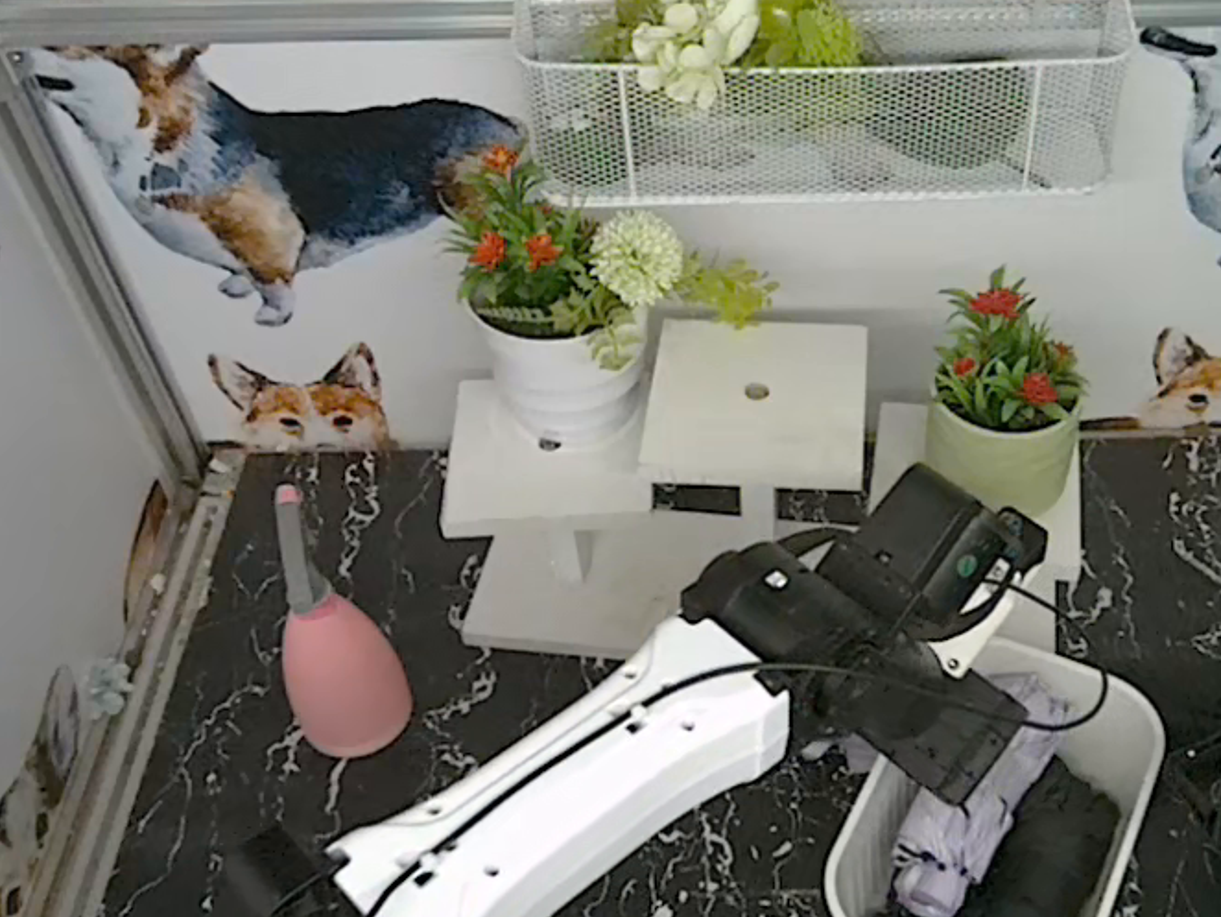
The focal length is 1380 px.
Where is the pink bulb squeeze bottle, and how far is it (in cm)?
(349, 692), 99.8 cm
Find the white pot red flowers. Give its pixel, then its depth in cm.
(556, 316), 90.5 cm
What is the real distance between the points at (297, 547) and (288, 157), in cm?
32.5
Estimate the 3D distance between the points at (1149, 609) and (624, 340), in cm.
50.3
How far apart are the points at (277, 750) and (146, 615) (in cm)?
24.3
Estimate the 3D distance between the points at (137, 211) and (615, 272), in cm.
43.7
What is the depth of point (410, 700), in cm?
106.1
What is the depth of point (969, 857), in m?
0.86
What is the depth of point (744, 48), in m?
0.81
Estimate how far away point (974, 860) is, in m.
0.86
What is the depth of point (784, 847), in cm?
98.6
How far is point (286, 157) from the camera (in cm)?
104.4
